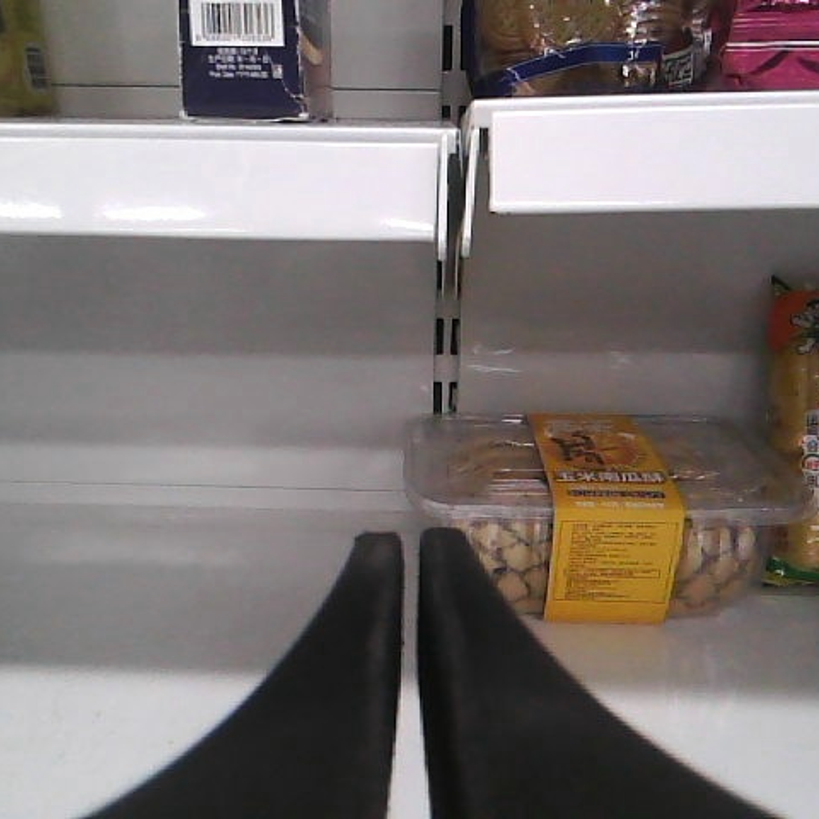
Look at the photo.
To get my fingers lined up with the box at 256,55, which way and how far do I move sideways? Answer: 49 mm to the left.
In the gripper frame, how far must I translate up or down so I'm aligned with the box at 256,55? Answer: 73 mm up.
